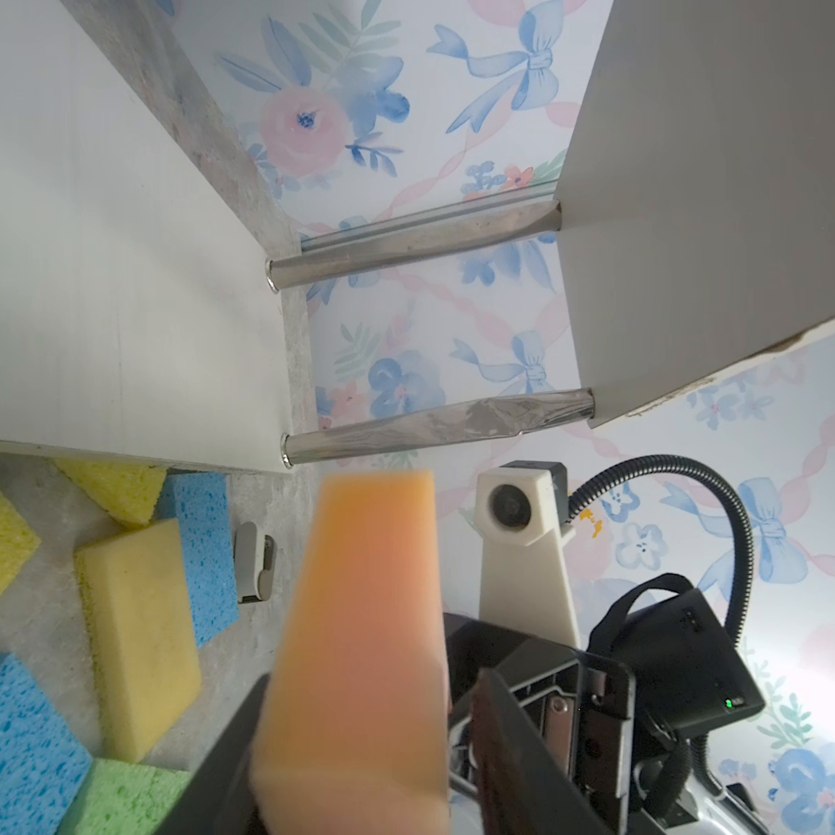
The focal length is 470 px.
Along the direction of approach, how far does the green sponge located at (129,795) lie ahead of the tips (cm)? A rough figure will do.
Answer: The green sponge located at (129,795): 8cm.
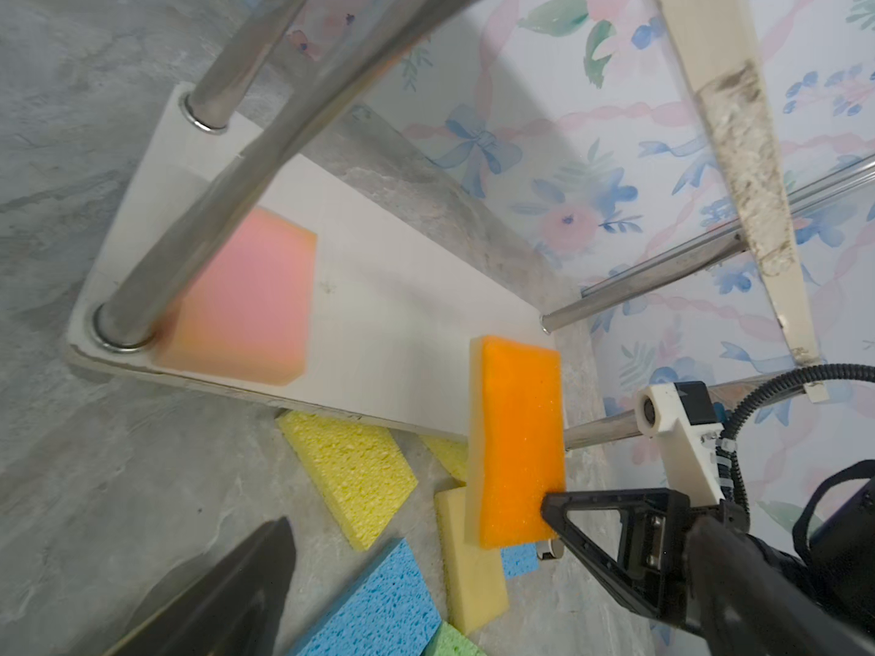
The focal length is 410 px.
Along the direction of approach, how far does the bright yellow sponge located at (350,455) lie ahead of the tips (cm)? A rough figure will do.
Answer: The bright yellow sponge located at (350,455): 19cm.
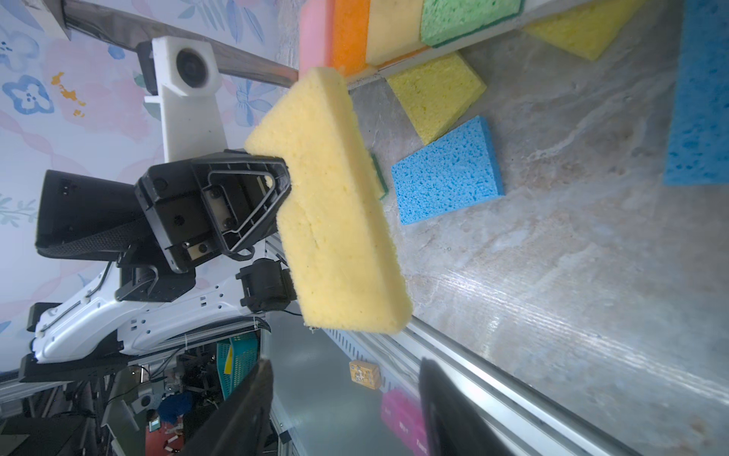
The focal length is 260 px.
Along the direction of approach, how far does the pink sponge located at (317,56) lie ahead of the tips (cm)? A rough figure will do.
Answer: The pink sponge located at (317,56): 33cm.
